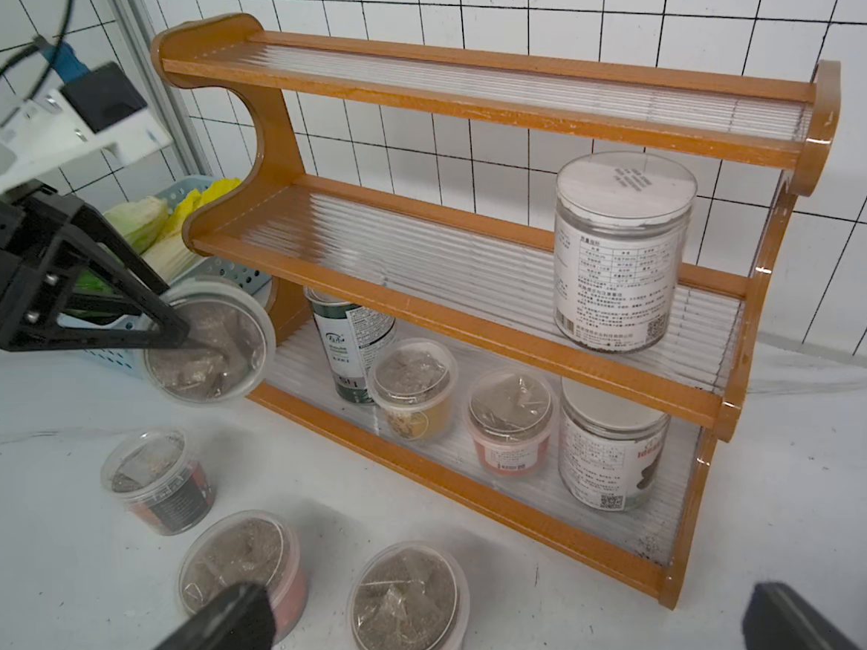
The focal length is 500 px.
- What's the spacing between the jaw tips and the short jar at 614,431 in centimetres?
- The short jar at 614,431 is located 26.4 centimeters from the end effector's fingertips.
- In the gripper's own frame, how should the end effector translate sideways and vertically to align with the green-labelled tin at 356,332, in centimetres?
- To center the green-labelled tin at 356,332 on the tool axis, the gripper moves 13.7 centimeters left and 11.6 centimeters down.
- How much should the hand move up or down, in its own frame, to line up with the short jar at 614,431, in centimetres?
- The gripper's vertical error to the short jar at 614,431, expressed in its own frame, is 13.0 centimeters down.
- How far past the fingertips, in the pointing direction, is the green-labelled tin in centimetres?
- The fingertips would draw even with the green-labelled tin after a forward move of 33.0 centimeters.
